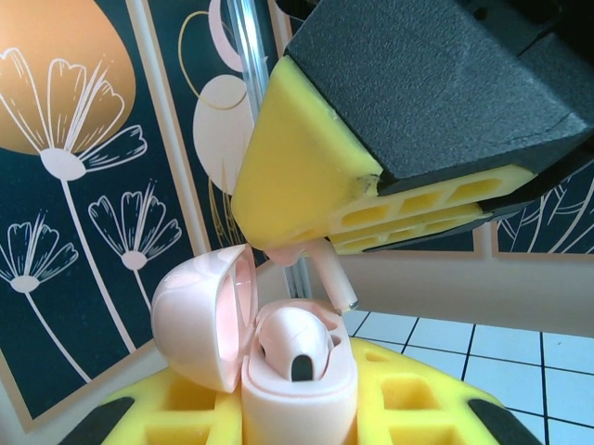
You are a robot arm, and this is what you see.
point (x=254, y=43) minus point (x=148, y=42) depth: 7.0 inches.
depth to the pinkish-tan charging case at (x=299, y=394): 2.5 inches.
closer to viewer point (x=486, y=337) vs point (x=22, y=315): Point (x=22, y=315).
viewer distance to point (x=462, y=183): 2.7 inches.
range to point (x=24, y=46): 17.8 inches.
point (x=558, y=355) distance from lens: 21.4 inches.
